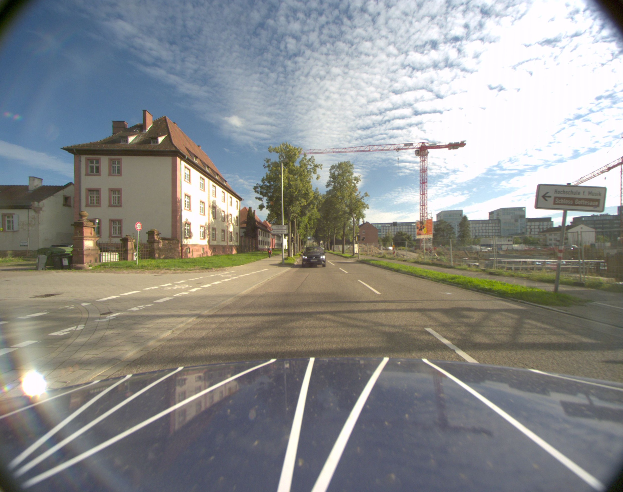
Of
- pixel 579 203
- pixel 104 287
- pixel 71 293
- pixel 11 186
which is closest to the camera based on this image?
pixel 579 203

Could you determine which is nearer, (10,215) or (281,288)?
(281,288)

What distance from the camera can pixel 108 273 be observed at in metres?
13.1

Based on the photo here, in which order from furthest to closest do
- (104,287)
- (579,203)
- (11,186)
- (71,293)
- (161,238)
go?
(11,186) → (161,238) → (104,287) → (71,293) → (579,203)

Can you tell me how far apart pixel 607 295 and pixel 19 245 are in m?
44.0

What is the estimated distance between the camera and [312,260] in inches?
643

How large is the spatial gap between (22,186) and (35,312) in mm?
36352

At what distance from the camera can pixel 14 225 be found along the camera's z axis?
23.6 meters

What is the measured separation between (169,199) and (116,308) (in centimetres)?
2148

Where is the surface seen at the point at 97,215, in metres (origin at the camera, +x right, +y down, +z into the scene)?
(-23.09, -3.51, 23.44)

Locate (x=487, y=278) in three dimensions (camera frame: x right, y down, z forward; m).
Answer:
(8.75, 1.50, 10.92)

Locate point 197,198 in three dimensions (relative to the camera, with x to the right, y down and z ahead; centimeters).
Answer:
(-1475, -647, 2809)

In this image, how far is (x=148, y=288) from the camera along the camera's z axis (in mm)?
8457

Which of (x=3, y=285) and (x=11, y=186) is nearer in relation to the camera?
(x=3, y=285)

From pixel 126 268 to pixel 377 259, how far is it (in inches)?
919

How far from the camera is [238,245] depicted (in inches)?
1760

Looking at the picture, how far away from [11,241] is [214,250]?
65.0 ft

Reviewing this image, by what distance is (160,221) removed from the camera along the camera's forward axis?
77.4 feet

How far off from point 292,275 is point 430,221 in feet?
55.6

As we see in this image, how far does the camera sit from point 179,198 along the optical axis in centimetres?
2454

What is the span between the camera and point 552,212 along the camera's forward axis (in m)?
6.17

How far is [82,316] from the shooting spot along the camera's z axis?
5238mm

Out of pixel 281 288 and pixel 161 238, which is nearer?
pixel 281 288
